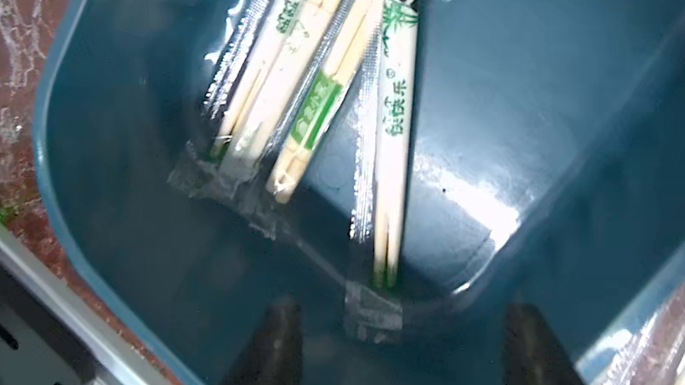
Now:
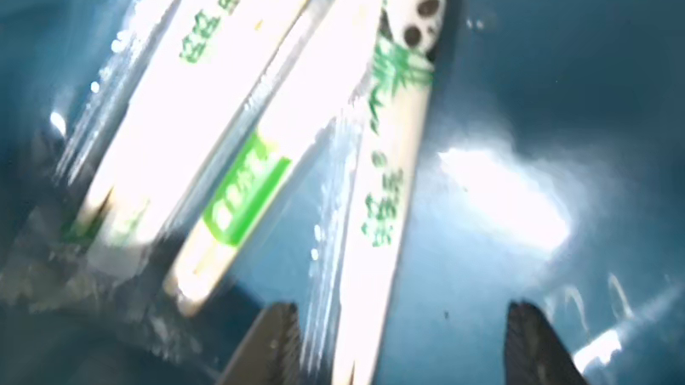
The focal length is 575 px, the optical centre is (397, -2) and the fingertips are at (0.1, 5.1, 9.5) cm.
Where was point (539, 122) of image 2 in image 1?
[480, 52]
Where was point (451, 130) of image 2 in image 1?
[433, 62]
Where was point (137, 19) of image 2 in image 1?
[252, 9]
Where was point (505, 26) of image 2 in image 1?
out of view
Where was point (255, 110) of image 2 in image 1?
[320, 58]
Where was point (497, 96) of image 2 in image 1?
[456, 37]
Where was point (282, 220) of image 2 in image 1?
[337, 136]
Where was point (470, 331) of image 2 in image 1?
[455, 204]
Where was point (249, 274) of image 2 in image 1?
[319, 178]
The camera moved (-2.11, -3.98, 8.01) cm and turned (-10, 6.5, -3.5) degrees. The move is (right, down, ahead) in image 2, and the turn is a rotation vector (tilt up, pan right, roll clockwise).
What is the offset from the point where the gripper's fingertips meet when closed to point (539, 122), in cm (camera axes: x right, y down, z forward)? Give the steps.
Match in image 1: (480, 52)
Lens distortion: small
Corrected for the turn = (480, 52) rotated by (10, -6.5, 3.5) degrees = (414, -46)
Parallax in y = -46 - 122 = -168 px
Pixels from centre = -46 - (-2) = -44 px
Depth = (focal length * move down - pixels from centre * move ahead) / parallax = (575 * (-3.98) - (-44) * 8.01) / (-168) = (-2288.5 - (-352.44)) / (-168) = -1936.06 / (-168) = 11.5 cm
Right of the camera ~ 2.9 cm
Down from the camera ~ 2.3 cm
Offset = (right, down, depth) - fingertips = (2.9, 2.3, 11.5) - (0.1, 5.1, 9.5) = (2.8, -2.8, 2.0) cm
Would closing now pinch that exact spot? no
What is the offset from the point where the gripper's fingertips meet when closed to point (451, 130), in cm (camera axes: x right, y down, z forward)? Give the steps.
Match in image 1: (433, 62)
Lens distortion: small
Corrected for the turn = (433, 62) rotated by (10, -6.5, 3.5) degrees = (367, -39)
Parallax in y = -39 - 130 = -169 px
Pixels from centre = -39 - (-2) = -37 px
Depth = (focal length * move down - pixels from centre * move ahead) / parallax = (575 * (-3.98) - (-37) * 8.01) / (-169) = (-2288.5 - (-296.37)) / (-169) = -1992.13 / (-169) = 11.8 cm
Right of the camera ~ 1.1 cm
Down from the camera ~ 2.5 cm
Offset = (right, down, depth) - fingertips = (1.1, 2.5, 11.8) - (0.1, 5.1, 9.5) = (1.0, -2.6, 2.3) cm
Would closing now pinch that exact spot? no
